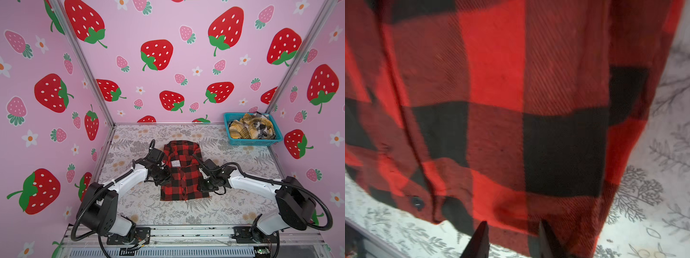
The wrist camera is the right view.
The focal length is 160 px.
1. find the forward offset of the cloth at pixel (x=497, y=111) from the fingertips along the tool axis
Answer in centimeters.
1.6 cm
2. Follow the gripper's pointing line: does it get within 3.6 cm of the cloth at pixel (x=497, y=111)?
no
